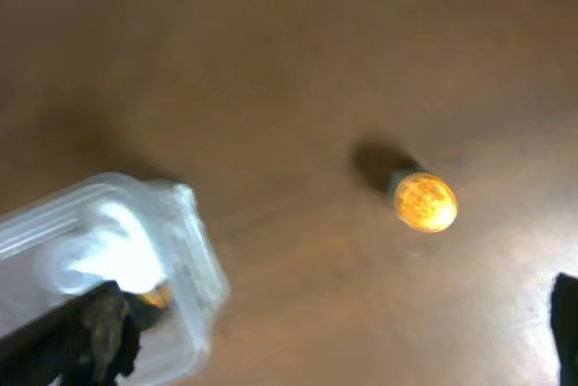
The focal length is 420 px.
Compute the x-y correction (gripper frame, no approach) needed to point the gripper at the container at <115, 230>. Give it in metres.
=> 0.126 metres left, 0.079 metres down.
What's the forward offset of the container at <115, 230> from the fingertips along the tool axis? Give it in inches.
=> About 5.5 inches.
